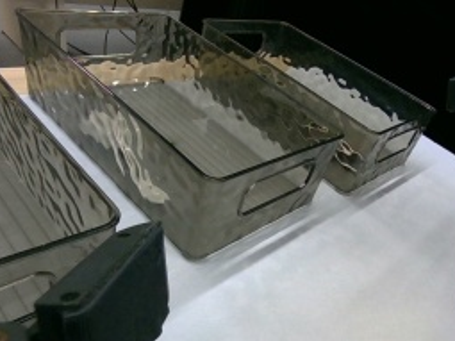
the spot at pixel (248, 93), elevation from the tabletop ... 0.054 m
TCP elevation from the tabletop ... 0.142 m
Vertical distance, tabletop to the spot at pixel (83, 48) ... 0.041 m
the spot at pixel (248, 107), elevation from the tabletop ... 0.041 m
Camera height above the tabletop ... 0.212 m
